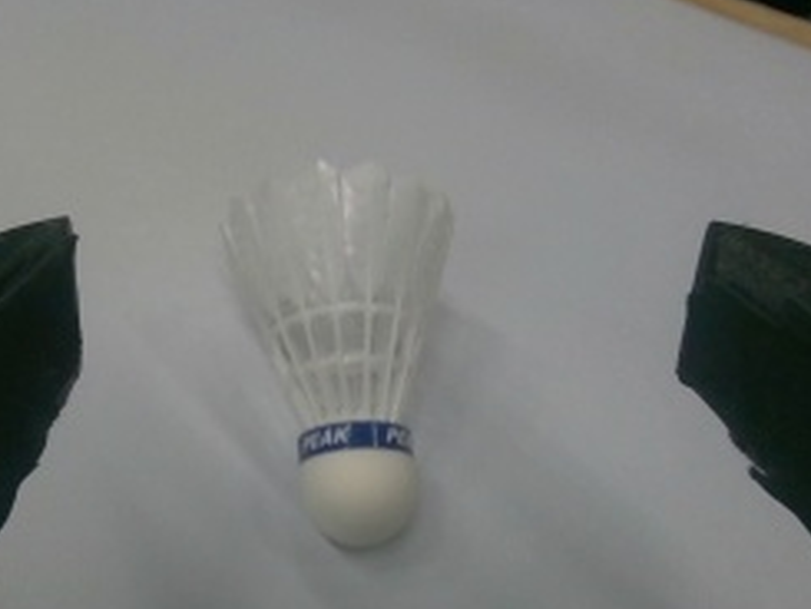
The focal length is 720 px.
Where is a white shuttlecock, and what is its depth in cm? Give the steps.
Position in the image: (339, 233)
Edge pixels: (318, 164), (416, 483)
Size in pixels = sqrt((416 - 318)^2 + (483 - 164)^2) = 334 px
True size ≈ 7.5 cm
Depth = focal length * true size / size in pixels = 720 * 7.5 / 334 = 16.2 cm
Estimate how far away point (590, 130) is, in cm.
30.4
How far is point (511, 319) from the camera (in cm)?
21.8
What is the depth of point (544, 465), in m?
0.181
